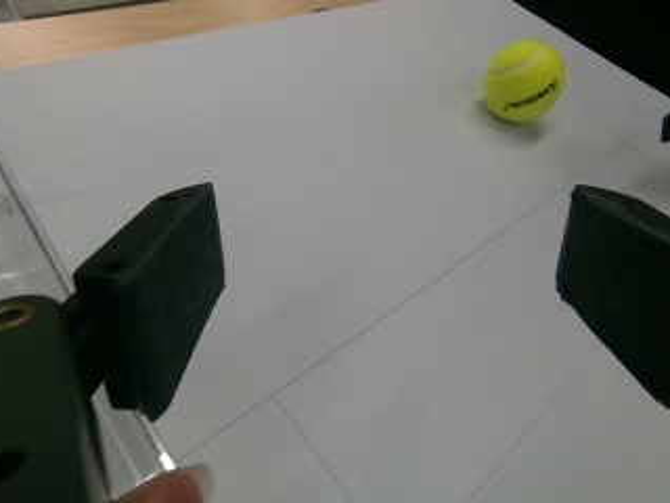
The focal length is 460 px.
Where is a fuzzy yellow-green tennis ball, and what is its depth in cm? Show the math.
Pixel: (524, 82)
Edges: (484, 80), (564, 80)
Apparent span = 564 − 484 = 80 px
Actual span ≈ 6.3 cm
Distance = focal length × actual span / apparent span = 460 × 6.3 / 80 = 36.2 cm
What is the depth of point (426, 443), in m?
0.215
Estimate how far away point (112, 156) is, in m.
0.285
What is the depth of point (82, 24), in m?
0.402
